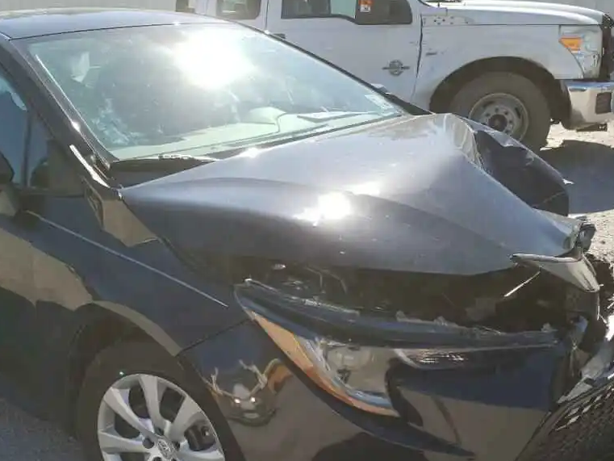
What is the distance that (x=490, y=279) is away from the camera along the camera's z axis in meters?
2.27

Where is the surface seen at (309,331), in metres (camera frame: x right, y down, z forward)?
(0.01, 0.26, 2.07)

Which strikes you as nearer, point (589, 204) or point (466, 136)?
point (466, 136)

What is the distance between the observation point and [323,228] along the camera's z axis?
2289mm

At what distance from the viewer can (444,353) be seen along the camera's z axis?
6.73 ft

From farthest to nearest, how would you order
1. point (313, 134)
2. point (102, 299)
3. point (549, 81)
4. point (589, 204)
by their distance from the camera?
point (549, 81)
point (589, 204)
point (313, 134)
point (102, 299)

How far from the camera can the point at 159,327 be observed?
227cm

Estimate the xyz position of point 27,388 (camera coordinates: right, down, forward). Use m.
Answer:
(-1.01, 0.57, 2.85)

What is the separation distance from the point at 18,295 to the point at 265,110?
48.3 inches

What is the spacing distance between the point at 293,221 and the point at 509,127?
5720 millimetres

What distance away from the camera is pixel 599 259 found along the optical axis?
9.71ft

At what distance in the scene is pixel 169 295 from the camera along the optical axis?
7.47ft

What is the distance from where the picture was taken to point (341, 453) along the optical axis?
203 centimetres

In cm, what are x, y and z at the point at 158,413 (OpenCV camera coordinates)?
(-45, 56, 241)

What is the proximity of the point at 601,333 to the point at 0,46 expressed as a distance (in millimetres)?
2359

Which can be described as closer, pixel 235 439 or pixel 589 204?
pixel 235 439

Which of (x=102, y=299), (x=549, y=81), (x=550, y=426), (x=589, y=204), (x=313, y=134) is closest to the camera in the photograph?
(x=550, y=426)

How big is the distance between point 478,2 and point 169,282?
6483 millimetres

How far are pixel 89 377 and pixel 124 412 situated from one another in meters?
0.19

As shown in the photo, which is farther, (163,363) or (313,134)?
(313,134)

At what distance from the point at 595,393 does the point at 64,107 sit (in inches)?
75.9

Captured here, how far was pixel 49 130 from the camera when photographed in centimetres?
275

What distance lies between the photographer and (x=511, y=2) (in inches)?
313
